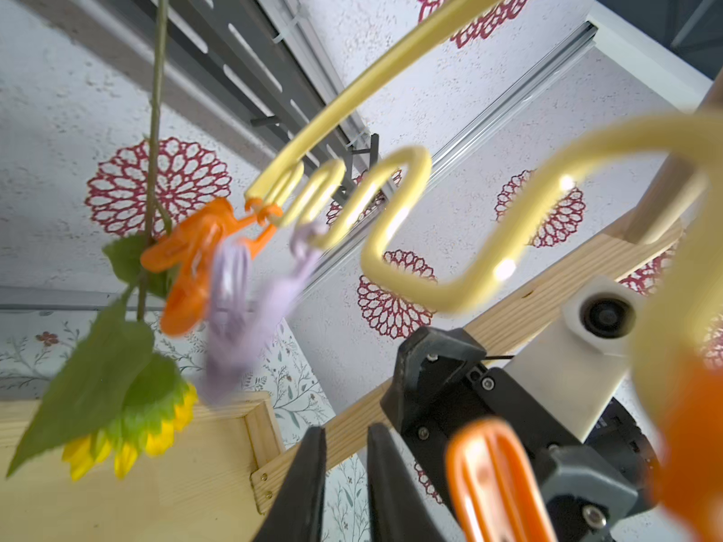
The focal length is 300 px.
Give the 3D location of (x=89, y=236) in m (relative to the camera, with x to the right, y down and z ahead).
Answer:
(-0.343, -0.041, 0.373)

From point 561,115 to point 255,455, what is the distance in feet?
2.878

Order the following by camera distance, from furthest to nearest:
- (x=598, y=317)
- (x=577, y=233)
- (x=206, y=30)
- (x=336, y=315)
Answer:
(x=336, y=315) > (x=577, y=233) > (x=206, y=30) > (x=598, y=317)

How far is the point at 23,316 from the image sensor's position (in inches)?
12.73

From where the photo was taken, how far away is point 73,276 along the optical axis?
397 mm

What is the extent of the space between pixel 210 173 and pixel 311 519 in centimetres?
43.6

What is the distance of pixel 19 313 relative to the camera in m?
0.323

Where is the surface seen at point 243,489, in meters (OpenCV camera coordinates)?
(-0.160, 0.277, 0.408)

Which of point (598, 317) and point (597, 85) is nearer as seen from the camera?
point (598, 317)

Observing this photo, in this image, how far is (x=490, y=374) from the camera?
169 millimetres

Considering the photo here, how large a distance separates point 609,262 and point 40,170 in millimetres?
573

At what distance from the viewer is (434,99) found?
1.854ft

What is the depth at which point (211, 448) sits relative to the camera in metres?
0.404

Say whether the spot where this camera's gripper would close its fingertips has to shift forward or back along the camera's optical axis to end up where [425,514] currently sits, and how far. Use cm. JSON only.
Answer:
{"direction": "back", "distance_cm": 3.4}

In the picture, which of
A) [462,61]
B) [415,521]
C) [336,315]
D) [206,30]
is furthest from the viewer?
[336,315]

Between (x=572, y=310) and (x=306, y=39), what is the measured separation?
0.330 meters

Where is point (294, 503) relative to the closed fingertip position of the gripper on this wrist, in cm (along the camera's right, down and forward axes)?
(-1.2, -0.4, -3.1)

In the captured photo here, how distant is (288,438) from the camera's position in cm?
52.9

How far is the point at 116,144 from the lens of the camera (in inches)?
12.35

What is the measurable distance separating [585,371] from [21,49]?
1.425 feet

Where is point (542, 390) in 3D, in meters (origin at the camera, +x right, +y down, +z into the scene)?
(0.097, 0.060, 0.166)

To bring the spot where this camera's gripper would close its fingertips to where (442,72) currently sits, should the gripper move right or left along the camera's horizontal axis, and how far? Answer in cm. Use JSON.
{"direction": "right", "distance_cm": 13.9}

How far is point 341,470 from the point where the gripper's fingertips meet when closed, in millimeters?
588

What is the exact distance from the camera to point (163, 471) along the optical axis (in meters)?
0.341

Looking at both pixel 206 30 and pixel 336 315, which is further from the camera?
pixel 336 315

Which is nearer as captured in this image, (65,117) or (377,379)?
(65,117)

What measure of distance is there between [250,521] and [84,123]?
18.32 inches
